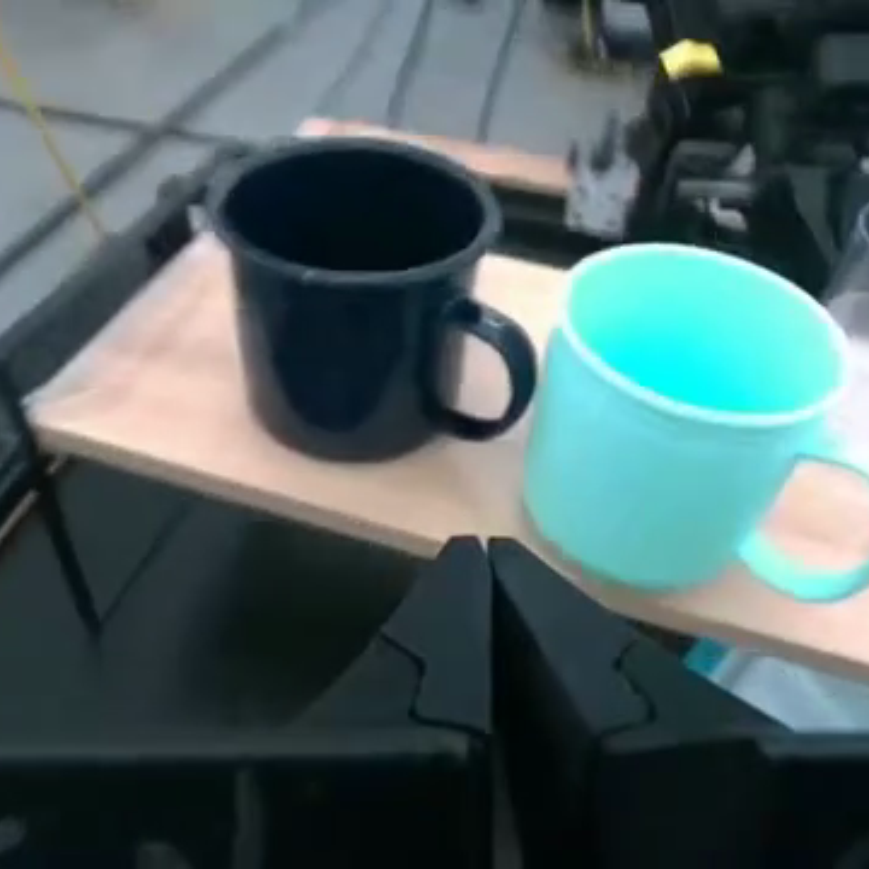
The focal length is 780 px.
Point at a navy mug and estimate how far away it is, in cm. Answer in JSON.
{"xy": [351, 288], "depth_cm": 24.2}
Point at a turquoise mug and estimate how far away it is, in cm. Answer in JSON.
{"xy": [686, 411], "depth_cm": 21.2}
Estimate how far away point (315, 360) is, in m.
0.267
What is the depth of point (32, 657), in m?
0.397
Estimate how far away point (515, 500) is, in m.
0.295
